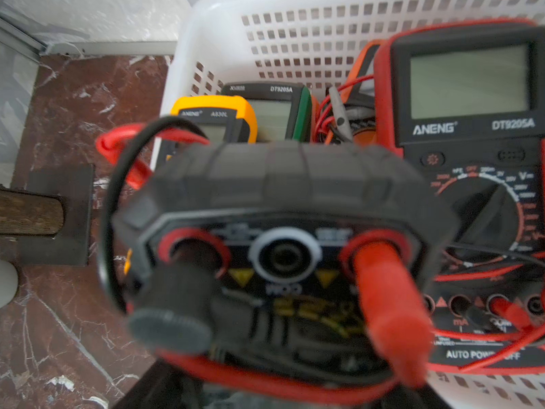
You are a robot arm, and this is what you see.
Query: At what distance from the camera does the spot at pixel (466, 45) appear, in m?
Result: 0.125 m
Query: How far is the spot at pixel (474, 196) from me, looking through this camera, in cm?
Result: 12.4 cm
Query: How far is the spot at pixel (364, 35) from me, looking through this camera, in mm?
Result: 195 mm
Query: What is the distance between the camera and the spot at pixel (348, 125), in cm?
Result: 16.9 cm
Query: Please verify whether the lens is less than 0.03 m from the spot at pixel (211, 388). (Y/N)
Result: N
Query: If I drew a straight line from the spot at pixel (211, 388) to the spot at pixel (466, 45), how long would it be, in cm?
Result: 18.9 cm
